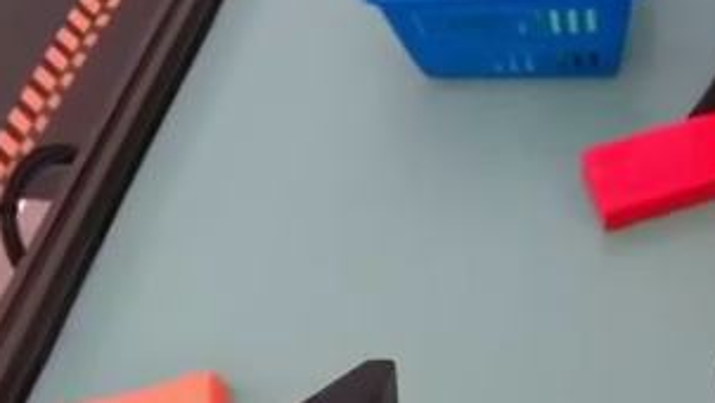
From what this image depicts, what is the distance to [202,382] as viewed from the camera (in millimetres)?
276

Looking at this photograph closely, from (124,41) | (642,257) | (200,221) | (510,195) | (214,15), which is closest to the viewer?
(642,257)

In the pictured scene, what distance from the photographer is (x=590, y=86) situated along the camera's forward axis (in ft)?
1.061

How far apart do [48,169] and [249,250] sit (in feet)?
3.995

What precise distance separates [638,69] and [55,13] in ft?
6.093

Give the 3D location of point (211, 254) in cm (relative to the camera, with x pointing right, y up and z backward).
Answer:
(-5.8, -2.3, -33.0)

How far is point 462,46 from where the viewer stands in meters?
0.328

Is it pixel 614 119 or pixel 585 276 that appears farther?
pixel 614 119

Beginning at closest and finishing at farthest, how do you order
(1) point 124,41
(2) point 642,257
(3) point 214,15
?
1. (2) point 642,257
2. (3) point 214,15
3. (1) point 124,41

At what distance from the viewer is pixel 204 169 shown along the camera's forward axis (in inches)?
14.19

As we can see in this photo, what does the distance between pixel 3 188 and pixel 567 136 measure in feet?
3.774

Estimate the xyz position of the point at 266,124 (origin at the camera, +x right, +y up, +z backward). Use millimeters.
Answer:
(-40, 34, -366)

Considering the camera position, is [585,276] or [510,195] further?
[510,195]

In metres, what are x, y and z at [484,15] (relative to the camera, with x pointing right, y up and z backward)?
(0.051, 0.074, -0.309)

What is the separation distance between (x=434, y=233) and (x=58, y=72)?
1.676 m

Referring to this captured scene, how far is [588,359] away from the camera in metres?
0.253

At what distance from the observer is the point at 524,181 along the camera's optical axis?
1.002 feet

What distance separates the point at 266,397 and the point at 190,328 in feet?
0.155

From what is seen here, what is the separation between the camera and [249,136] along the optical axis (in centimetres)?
36.5

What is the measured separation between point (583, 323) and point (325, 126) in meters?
0.152

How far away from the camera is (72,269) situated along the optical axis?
33.9cm

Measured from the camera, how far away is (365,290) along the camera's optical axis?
0.974 feet
